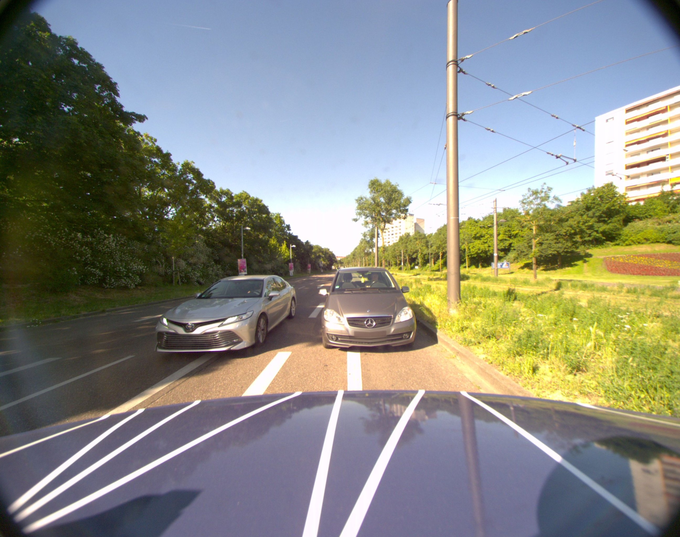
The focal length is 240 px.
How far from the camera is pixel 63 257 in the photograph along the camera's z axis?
12.5 m

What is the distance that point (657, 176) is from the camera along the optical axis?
55098mm

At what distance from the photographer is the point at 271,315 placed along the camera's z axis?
18.9 ft

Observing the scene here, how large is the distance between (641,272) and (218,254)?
48.0 meters

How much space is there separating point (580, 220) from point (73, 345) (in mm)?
45442

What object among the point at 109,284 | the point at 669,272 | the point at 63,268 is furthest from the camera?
the point at 669,272

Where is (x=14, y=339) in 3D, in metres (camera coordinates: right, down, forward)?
(-9.30, 1.95, 6.79)

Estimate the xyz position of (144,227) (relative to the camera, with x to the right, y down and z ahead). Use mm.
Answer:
(-16093, -3564, 19498)

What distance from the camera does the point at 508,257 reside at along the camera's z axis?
45334 mm

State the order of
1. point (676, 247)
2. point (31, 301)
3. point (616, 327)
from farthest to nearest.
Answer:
1. point (676, 247)
2. point (31, 301)
3. point (616, 327)

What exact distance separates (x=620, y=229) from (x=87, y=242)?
6101 cm

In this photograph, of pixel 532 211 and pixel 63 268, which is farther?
pixel 532 211

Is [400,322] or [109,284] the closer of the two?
[400,322]

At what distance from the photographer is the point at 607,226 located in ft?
115

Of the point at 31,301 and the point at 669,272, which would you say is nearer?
the point at 31,301

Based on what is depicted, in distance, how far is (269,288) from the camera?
6343 mm

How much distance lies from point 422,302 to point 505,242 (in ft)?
156

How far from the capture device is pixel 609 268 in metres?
30.1

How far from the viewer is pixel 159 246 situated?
66.4ft

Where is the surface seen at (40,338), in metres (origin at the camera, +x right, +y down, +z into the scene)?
(-8.49, 1.90, 6.73)

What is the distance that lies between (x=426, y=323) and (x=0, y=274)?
1852 cm

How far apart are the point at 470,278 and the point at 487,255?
29.6 metres

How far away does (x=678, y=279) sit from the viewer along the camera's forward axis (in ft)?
76.2
